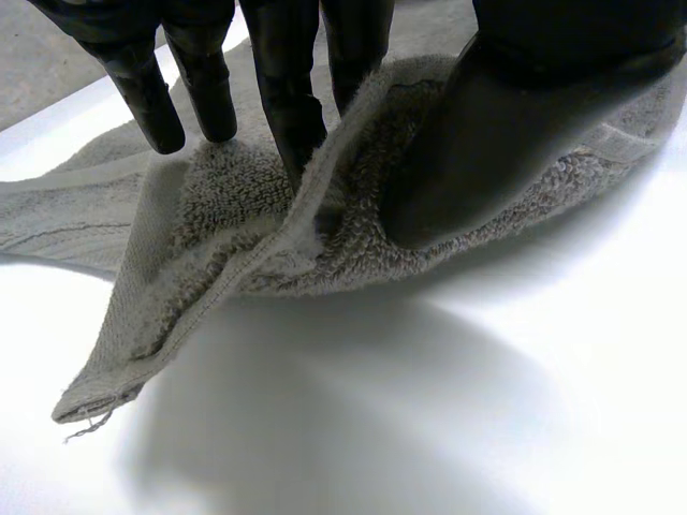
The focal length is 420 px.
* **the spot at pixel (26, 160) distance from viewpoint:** 19 inches
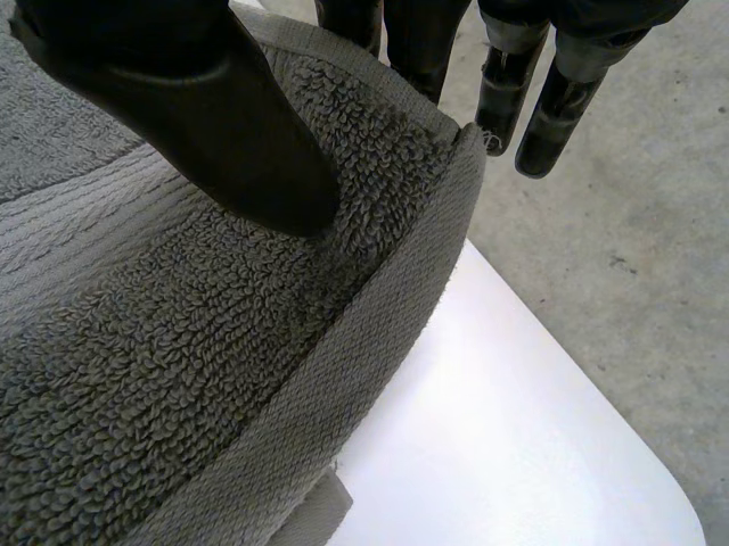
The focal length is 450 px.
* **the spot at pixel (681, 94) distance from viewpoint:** 17 inches
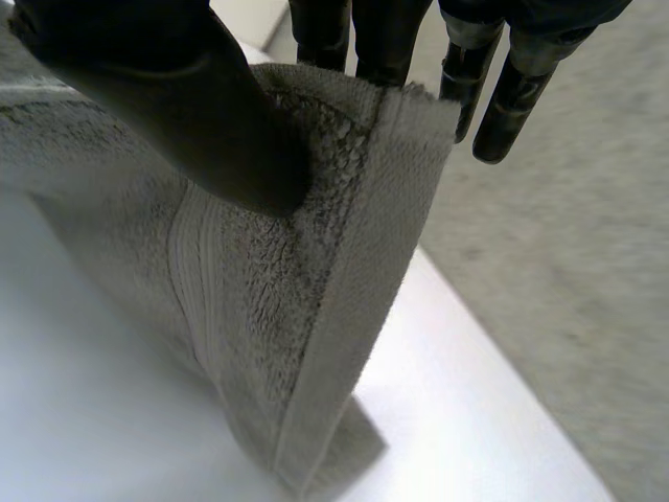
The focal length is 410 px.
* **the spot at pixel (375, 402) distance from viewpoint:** 20 inches
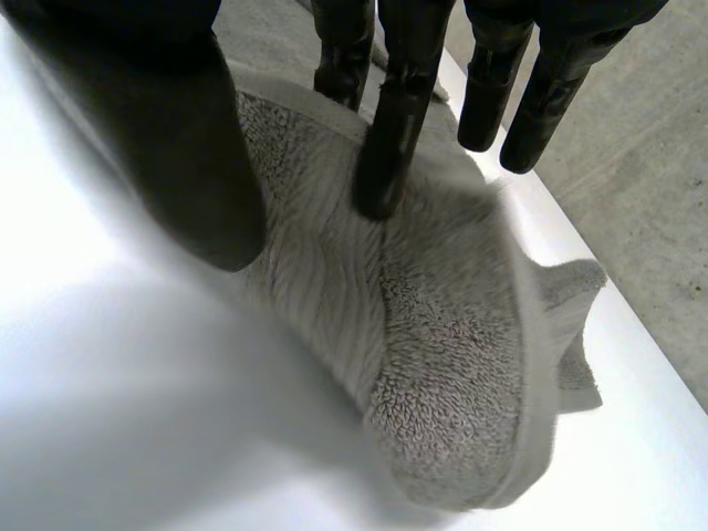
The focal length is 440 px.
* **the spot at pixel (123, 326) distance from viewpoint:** 10 inches
